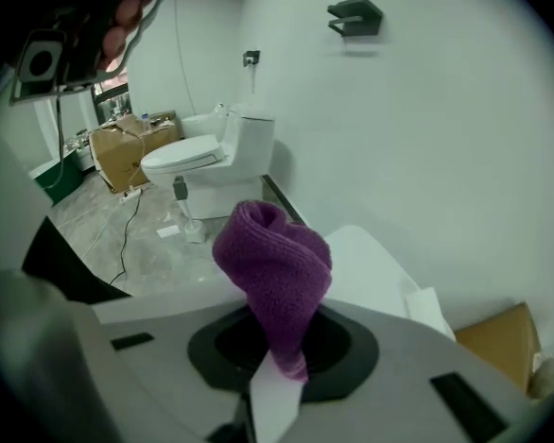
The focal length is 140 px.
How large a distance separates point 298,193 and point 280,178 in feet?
0.75

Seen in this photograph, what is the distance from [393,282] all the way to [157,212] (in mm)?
1356

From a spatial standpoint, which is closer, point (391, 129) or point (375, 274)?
point (375, 274)

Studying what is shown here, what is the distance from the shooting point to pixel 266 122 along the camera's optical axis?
59.7 cm

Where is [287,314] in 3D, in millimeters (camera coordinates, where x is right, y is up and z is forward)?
(6, -53, 73)

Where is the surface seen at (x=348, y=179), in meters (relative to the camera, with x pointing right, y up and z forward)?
(0.277, 0.165, 0.510)

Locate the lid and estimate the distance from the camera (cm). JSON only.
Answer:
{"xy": [374, 262], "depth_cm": 24.2}

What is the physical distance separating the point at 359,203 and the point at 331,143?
0.28m

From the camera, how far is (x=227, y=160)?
2.259 feet

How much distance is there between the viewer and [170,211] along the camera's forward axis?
938 millimetres

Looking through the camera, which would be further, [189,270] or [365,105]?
[189,270]

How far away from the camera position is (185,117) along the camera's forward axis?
1.64 meters

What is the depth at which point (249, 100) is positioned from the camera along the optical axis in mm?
1186

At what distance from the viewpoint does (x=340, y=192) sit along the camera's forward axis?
560 mm

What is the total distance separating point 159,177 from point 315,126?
31.11 inches

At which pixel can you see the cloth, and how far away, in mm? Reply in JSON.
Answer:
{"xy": [276, 267], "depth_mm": 74}

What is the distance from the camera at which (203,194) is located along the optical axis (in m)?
0.79

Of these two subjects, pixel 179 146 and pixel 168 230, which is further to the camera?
pixel 168 230

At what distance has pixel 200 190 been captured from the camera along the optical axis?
769 mm
